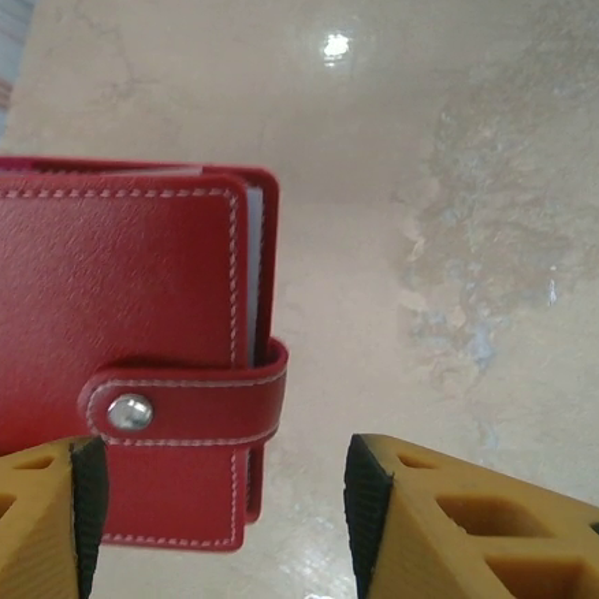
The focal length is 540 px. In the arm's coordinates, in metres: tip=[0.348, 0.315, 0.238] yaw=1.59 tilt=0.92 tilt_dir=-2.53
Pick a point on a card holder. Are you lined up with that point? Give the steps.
Card holder: pixel (96, 339)
Going straight down, the gripper lands at: (492, 425)
Gap right in the picture ≈ -0.033 m
Gap up in the picture ≈ 0.024 m
Picture right, in the arm's axes = (cos(yaw), sin(yaw)) = (cos(1.59), sin(1.59)) = (-0.019, 1.000)
Picture up, in the arm's axes = (-sin(yaw), cos(yaw)) = (-1.000, -0.019)
Move = gap right × picture right + gap up × picture up = -0.033 × (-0.019, 1.000) + 0.024 × (-1.000, -0.019) = (-0.023, -0.033) m
Goal = tip + move = (0.348, 0.315) + (-0.023, -0.033) = (0.325, 0.282) m
Length of the move = √((-0.023)² + (-0.033)²) = 0.040 m
Lined up (within 0.02 m)? 0.040 ≥ 0.02, so no
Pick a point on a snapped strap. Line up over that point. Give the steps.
Snapped strap: pixel (186, 401)
Going straight down, the gripper lands at: (492, 425)
Gap right in the picture ≈ -0.023 m
Gap up in the picture ≈ 0.010 m
Picture right, in the arm's axes = (cos(yaw), sin(yaw)) = (cos(1.59), sin(1.59)) = (-0.019, 1.000)
Picture up, in the arm's axes = (-sin(yaw), cos(yaw)) = (-1.000, -0.019)
Move = gap right × picture right + gap up × picture up = -0.023 × (-0.019, 1.000) + 0.010 × (-1.000, -0.019) = (-0.010, -0.023) m
Goal = tip + move = (0.348, 0.315) + (-0.010, -0.023) = (0.338, 0.292) m
Length of the move = √((-0.010)² + (-0.023)²) = 0.025 m
Lined up before the move (within 0.02 m)? 0.025 ≥ 0.02, so no
